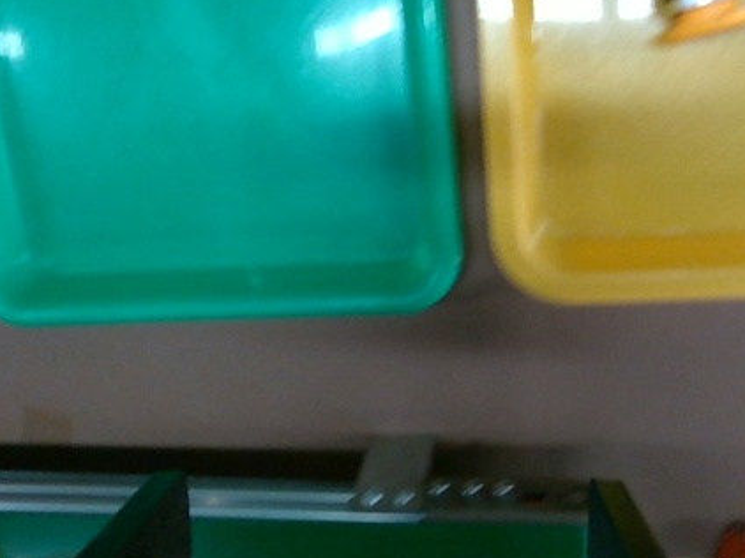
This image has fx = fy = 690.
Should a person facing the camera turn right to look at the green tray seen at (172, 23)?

Yes.

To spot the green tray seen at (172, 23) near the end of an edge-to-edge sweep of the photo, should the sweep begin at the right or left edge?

Right.

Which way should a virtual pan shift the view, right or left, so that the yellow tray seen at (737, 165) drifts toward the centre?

Right.

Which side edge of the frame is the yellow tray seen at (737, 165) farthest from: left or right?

Left.

